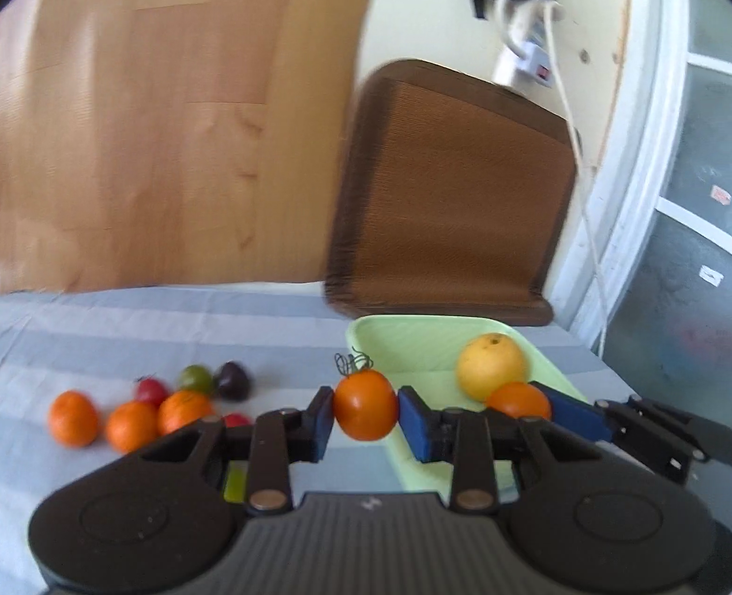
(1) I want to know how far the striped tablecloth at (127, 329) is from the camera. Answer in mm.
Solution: It's about 290 mm away.
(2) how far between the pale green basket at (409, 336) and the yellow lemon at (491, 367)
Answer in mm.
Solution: The distance is about 78 mm.
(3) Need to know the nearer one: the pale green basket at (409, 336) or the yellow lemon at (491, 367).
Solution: The yellow lemon is the nearer one.
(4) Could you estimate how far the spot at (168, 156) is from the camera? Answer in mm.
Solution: The spot at (168, 156) sits about 316 mm away.
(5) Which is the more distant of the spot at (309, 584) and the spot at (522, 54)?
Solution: The spot at (522, 54) sits farther back.
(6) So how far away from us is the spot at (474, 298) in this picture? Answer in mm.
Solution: 499 mm from the camera.
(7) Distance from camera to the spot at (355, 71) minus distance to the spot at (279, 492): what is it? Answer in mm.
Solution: Around 268 mm, I think.
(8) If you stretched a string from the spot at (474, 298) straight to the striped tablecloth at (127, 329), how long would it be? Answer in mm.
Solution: My estimate is 451 mm.
